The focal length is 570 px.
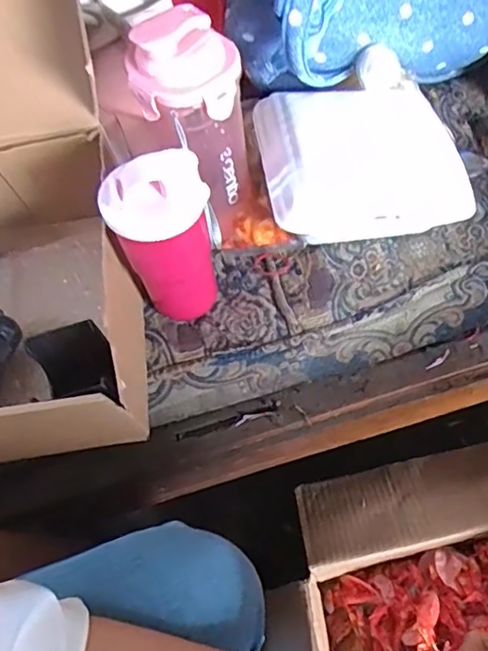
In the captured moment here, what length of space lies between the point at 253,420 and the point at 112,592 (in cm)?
21.9

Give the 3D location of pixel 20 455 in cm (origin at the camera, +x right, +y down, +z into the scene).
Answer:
(-17.9, 10.9, 48.4)

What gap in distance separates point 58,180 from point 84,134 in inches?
2.57

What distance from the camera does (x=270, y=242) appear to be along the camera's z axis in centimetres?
57.4

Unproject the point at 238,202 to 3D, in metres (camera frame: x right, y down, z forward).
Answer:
(-0.001, -0.116, 0.573)

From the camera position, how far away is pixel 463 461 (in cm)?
67.6

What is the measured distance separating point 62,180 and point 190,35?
0.647ft

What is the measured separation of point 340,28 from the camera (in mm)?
565

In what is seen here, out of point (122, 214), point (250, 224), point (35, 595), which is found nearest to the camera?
point (35, 595)

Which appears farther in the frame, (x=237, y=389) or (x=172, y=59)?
(x=237, y=389)

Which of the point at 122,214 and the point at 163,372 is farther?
the point at 163,372

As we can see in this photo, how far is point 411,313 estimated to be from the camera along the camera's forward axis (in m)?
0.518

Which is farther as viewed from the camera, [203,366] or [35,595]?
[203,366]

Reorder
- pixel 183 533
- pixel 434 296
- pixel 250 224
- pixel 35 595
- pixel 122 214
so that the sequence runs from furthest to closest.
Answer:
1. pixel 250 224
2. pixel 434 296
3. pixel 122 214
4. pixel 183 533
5. pixel 35 595

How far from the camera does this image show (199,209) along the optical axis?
44.7 cm

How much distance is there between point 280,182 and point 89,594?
1.192 ft

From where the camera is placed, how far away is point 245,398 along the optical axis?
54.1 cm

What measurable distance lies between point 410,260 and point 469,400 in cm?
16.7

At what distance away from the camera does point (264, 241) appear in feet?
1.888

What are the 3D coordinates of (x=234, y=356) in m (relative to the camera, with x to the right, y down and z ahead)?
(-0.006, 0.030, 0.517)

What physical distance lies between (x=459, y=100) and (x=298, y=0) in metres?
0.257

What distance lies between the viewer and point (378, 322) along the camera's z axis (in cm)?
51.7

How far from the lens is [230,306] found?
1.802 feet
